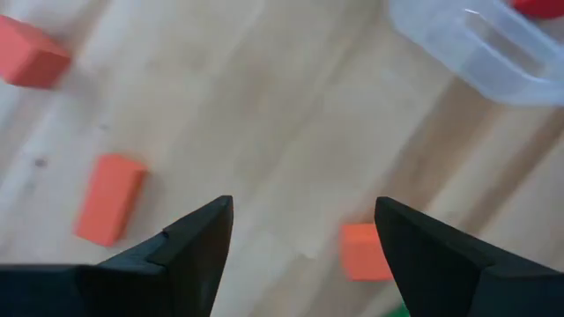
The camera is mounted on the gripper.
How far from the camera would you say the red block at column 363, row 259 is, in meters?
About 0.187 meters.
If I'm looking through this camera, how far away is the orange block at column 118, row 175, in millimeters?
About 194 millimeters.
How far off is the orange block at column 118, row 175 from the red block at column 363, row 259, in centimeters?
About 17.5 centimeters.
